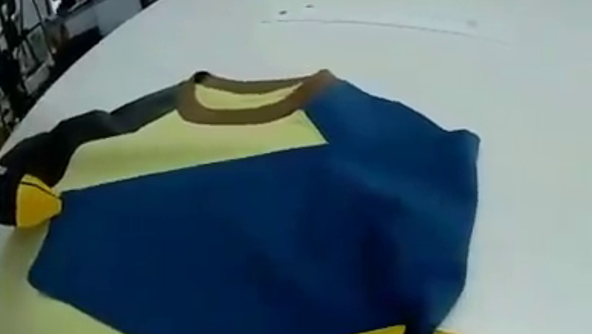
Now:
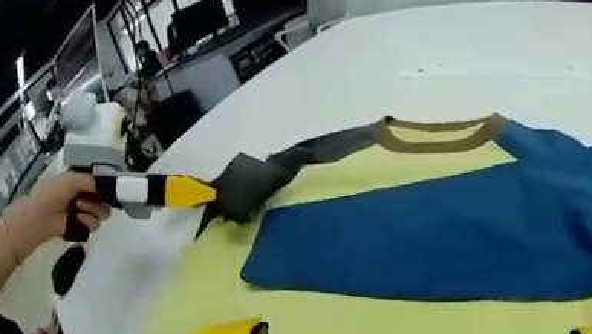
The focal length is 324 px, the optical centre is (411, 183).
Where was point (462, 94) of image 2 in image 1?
[306, 43]
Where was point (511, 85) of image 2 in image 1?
[374, 34]
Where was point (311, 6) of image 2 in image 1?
out of view
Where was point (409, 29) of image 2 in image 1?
out of view
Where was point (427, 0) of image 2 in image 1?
out of view
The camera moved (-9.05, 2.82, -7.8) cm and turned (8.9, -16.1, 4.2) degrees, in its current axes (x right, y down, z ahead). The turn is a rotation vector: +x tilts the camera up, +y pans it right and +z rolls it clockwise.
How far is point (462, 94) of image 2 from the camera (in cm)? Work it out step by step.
Same point in image 1: (306, 43)
Lens distortion: too large to triangulate
Estimated depth ≈ 39.7 cm
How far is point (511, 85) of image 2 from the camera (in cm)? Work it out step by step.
Same point in image 1: (374, 34)
Lens distortion: too large to triangulate
Estimated depth ≈ 39.7 cm
